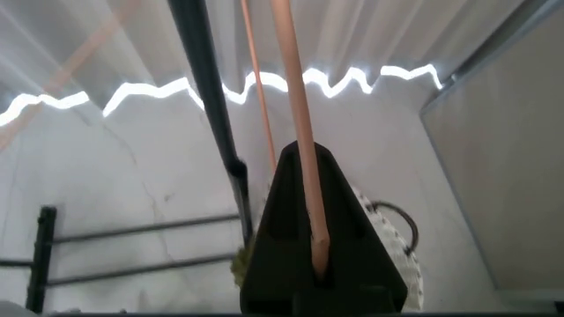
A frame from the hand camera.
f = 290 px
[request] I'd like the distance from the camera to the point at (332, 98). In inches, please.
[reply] 51.6 in
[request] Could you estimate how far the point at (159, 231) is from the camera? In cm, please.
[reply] 104.3 cm
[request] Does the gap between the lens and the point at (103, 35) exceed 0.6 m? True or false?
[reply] true
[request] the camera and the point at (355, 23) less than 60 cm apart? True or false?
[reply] false
